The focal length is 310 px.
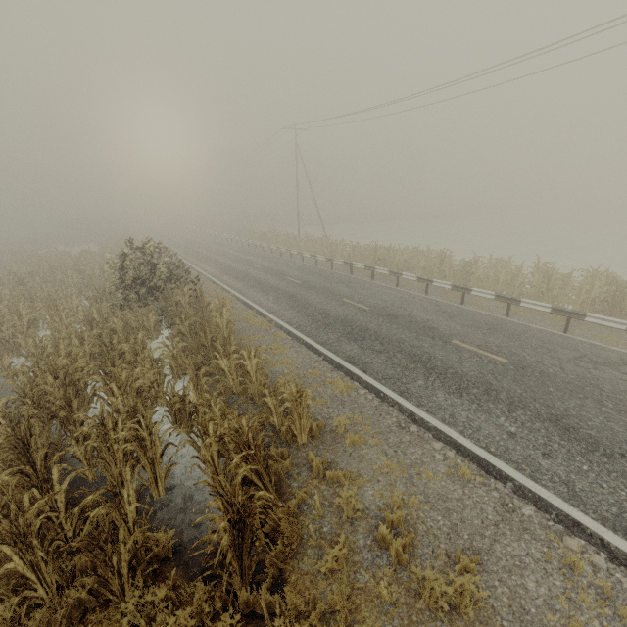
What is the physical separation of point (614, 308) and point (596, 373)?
16.7ft

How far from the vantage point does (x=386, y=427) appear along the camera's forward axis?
7.03 meters

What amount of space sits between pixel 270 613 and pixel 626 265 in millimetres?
31542

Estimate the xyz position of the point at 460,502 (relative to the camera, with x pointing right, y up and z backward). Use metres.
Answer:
(2.48, -3.17, -5.27)

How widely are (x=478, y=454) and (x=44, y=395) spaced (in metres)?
9.37

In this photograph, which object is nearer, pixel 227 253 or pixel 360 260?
pixel 360 260

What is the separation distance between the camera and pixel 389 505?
5273 millimetres

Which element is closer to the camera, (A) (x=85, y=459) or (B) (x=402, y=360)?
(A) (x=85, y=459)

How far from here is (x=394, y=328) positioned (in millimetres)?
11492

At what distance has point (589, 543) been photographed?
453 centimetres

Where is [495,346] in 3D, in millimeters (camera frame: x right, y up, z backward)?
(5720, -1033, -9867)

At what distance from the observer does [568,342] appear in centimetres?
1007

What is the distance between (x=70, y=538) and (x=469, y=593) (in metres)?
5.79

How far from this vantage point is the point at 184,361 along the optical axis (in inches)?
383

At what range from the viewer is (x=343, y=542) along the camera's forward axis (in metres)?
4.75

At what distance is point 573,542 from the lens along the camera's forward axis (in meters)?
4.57

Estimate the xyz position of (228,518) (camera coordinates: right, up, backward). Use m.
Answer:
(-1.04, -2.53, -3.86)

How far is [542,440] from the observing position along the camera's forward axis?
618 centimetres

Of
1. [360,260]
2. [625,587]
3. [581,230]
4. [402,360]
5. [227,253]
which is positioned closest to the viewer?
[625,587]

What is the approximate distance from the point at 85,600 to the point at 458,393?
7.73 m

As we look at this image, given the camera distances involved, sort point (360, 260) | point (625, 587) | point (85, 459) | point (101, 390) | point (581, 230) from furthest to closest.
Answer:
1. point (581, 230)
2. point (360, 260)
3. point (101, 390)
4. point (85, 459)
5. point (625, 587)

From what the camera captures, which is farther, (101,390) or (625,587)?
(101,390)
